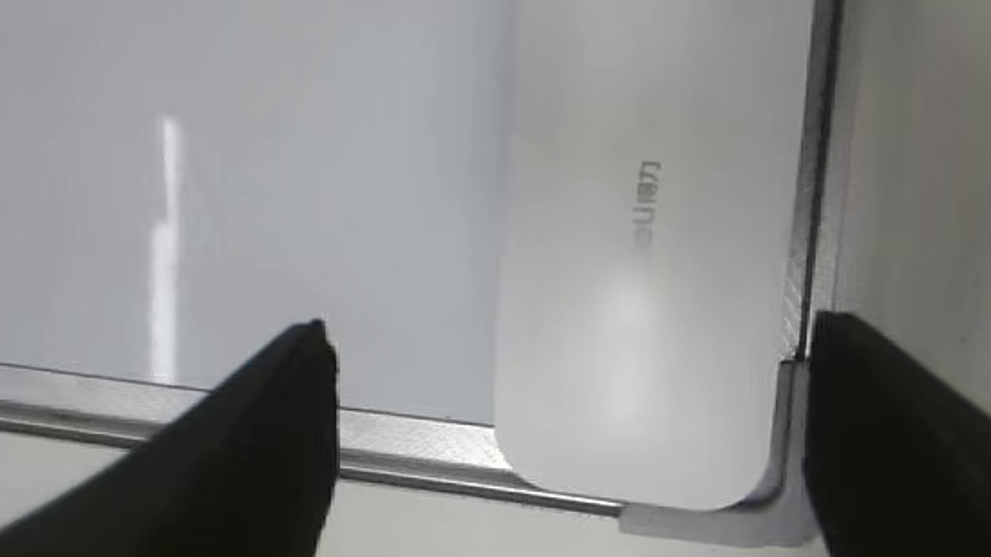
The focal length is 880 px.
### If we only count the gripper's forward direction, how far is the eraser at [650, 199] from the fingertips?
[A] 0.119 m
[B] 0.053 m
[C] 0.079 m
[C]

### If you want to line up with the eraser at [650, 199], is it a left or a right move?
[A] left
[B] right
[B]

